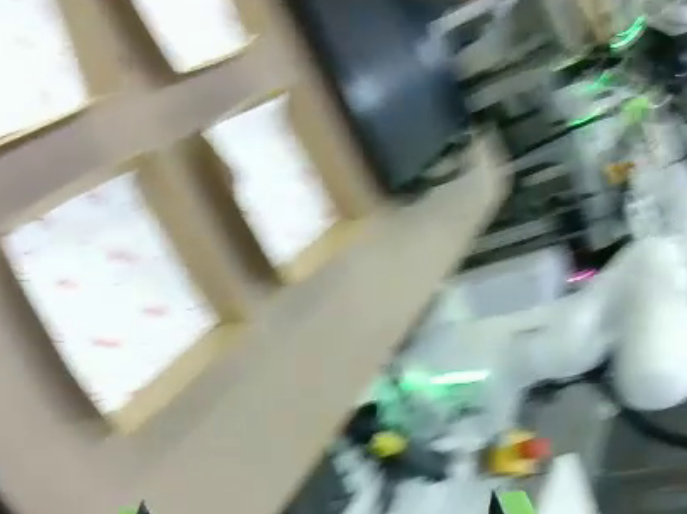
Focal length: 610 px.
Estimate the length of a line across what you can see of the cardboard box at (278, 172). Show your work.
Actual size ≈ 15.2 cm
Edges: (237, 108), (332, 255)
Apparent size = √((332 - 237)² + (255 - 108)²) = 175 px
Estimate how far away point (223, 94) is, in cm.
49.9
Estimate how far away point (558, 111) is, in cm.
214.1
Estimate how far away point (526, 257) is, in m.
2.284
